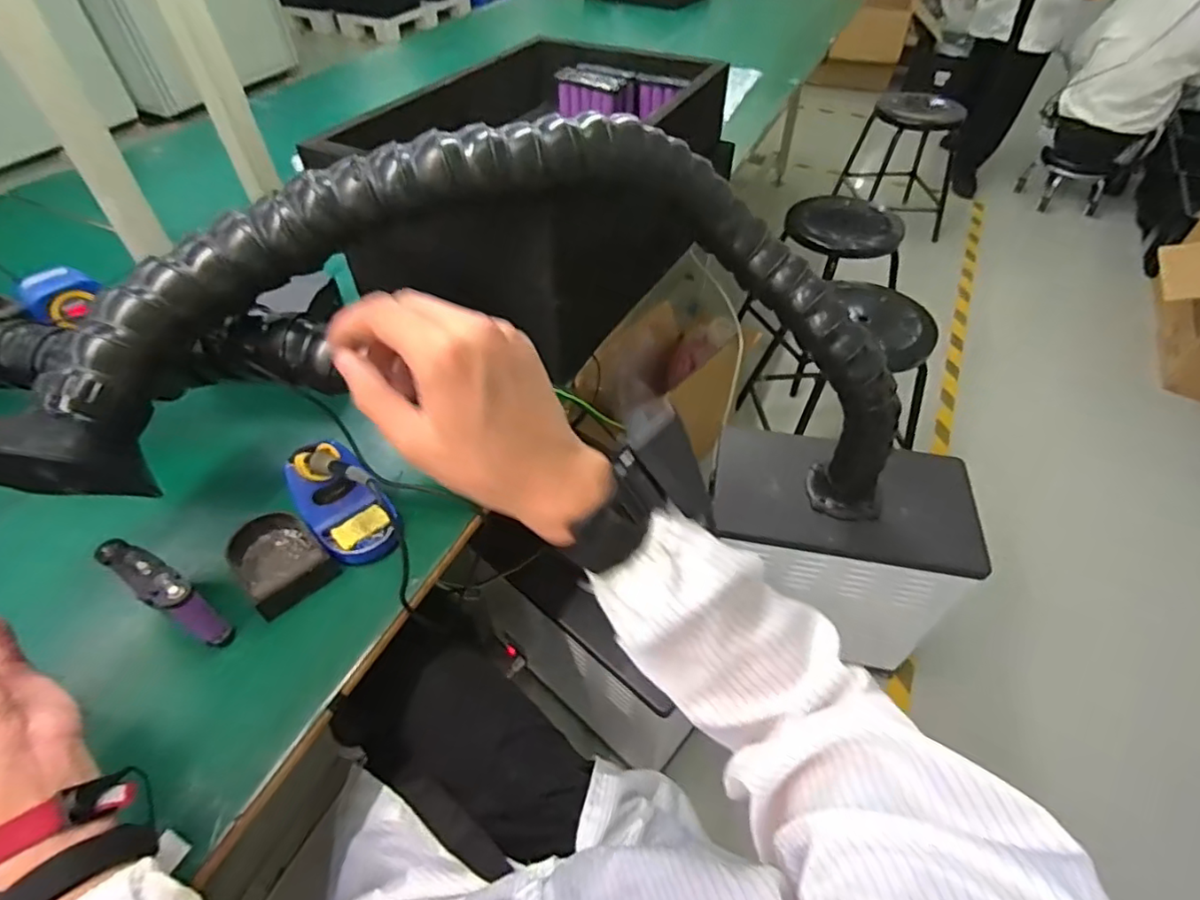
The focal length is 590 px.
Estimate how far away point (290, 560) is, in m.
0.571
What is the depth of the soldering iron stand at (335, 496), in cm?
60.2
